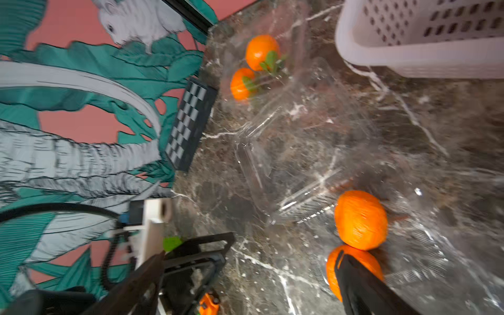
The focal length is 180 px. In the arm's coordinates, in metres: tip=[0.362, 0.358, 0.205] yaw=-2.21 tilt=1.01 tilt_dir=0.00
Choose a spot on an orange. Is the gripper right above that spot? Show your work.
Orange: pixel (359, 211)
Going straight down, the gripper lands at: (339, 240)
Error right in the image ≈ 0.027 m
Error up in the image ≈ 0.027 m
Image right, in the arm's axes = (cos(yaw), sin(yaw)) = (cos(-2.21), sin(-2.21)) = (-0.597, -0.803)
Image up, in the arm's axes = (-sin(yaw), cos(yaw)) = (0.803, -0.597)
Move = error right × image right + error up × image up = 0.027 × (-0.597, -0.803) + 0.027 × (0.803, -0.597) = (0.006, -0.038) m
New position = tip + move = (0.362, 0.358) + (0.006, -0.038) = (0.368, 0.320) m
Distance to move = √(0.006² + (-0.038)²) = 0.038 m
Lined up (within 0.02 m)? 0.038 ≥ 0.02, so no
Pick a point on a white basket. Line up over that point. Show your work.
White basket: pixel (420, 54)
Going straight down, the gripper lands at: (339, 240)
Error right in the image ≈ 0.091 m
Error up in the image ≈ 0.122 m
Image right, in the arm's axes = (cos(yaw), sin(yaw)) = (cos(-2.21), sin(-2.21)) = (-0.597, -0.803)
Image up, in the arm's axes = (-sin(yaw), cos(yaw)) = (0.803, -0.597)
Move = error right × image right + error up × image up = 0.091 × (-0.597, -0.803) + 0.122 × (0.803, -0.597) = (0.044, -0.146) m
New position = tip + move = (0.362, 0.358) + (0.044, -0.146) = (0.406, 0.212) m
Distance to move = √(0.044² + (-0.146)²) = 0.152 m
Lined up before moving (within 0.02 m)? 0.152 ≥ 0.02, so no
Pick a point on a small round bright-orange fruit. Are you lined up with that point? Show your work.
Small round bright-orange fruit: pixel (263, 44)
Going straight down, the gripper lands at: (339, 240)
Error right in the image ≈ -0.074 m
Error up in the image ≈ 0.286 m
Image right, in the arm's axes = (cos(yaw), sin(yaw)) = (cos(-2.21), sin(-2.21)) = (-0.597, -0.803)
Image up, in the arm's axes = (-sin(yaw), cos(yaw)) = (0.803, -0.597)
Move = error right × image right + error up × image up = -0.074 × (-0.597, -0.803) + 0.286 × (0.803, -0.597) = (0.274, -0.111) m
New position = tip + move = (0.362, 0.358) + (0.274, -0.111) = (0.636, 0.247) m
Distance to move = √(0.274² + (-0.111)²) = 0.296 m
Lined up (within 0.02 m)? 0.296 ≥ 0.02, so no
